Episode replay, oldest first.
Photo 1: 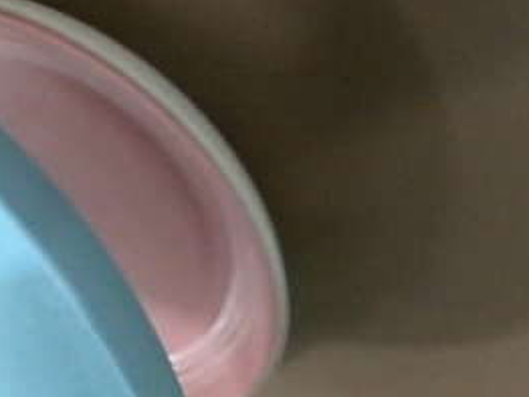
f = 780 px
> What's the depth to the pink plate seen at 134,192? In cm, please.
The pink plate seen at 134,192 sits about 25.5cm away.
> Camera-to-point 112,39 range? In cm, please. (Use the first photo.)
It's about 24.3cm away.
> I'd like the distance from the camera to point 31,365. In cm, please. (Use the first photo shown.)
17.6cm or so.
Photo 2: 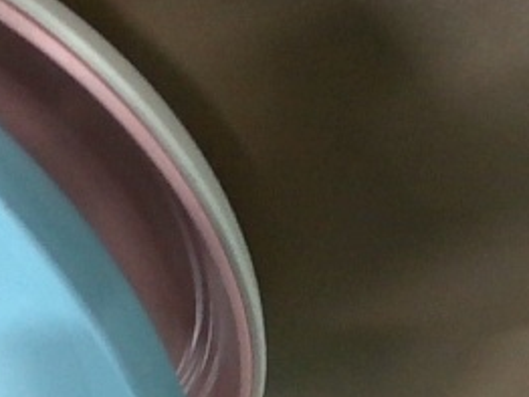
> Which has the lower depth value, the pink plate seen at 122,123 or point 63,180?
The pink plate seen at 122,123 is nearer.
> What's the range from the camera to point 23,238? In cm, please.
Estimated at 12.1cm.
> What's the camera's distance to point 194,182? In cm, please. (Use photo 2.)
Point 194,182 sits about 14.4cm away.
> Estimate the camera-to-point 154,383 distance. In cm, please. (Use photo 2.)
Approximately 13.1cm.
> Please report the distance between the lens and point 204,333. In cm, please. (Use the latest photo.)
Looks like 18.1cm.
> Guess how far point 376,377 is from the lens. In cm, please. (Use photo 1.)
29.9cm from the camera.
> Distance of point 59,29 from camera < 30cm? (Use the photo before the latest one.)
Yes.
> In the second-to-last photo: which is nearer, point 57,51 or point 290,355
Point 57,51 is closest.
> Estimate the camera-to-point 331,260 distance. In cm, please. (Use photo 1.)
26.7cm.
